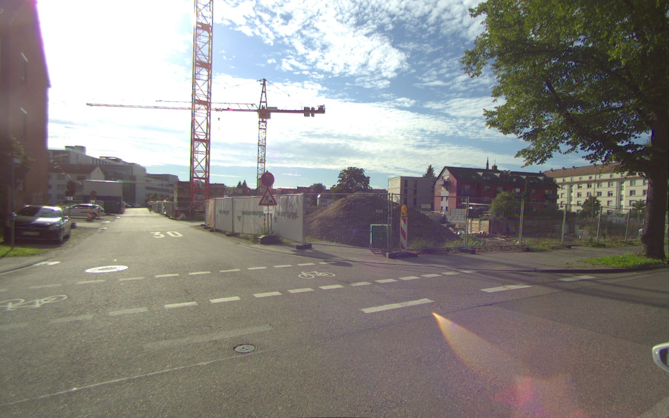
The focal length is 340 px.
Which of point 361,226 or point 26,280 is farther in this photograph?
point 361,226

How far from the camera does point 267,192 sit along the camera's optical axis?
1462 centimetres

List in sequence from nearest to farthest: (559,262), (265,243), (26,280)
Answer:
(26,280) < (559,262) < (265,243)

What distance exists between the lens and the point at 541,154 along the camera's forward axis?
17235mm

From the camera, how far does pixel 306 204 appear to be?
12.9 metres

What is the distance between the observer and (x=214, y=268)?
27.6 feet

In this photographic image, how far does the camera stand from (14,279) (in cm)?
690

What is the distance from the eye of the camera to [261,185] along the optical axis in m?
15.3

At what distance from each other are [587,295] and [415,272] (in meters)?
3.47

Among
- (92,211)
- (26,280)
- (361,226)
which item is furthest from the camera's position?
(92,211)

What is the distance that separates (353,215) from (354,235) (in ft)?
5.42

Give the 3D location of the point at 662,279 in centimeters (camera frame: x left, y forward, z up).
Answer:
(-838, 884, -169)

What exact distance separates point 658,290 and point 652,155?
316 inches

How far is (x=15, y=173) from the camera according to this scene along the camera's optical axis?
36.6 ft

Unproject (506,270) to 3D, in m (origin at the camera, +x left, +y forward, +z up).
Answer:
(-4.48, 9.08, -1.51)

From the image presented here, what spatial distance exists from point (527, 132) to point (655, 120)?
4.23 m

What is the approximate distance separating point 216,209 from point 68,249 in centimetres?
884

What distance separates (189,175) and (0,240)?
31157 millimetres

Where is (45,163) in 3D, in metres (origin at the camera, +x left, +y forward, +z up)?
(20.18, 23.78, 3.16)

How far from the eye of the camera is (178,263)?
912cm

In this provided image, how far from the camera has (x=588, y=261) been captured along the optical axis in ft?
36.4

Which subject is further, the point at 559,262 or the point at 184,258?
the point at 559,262

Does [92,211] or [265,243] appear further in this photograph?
[92,211]
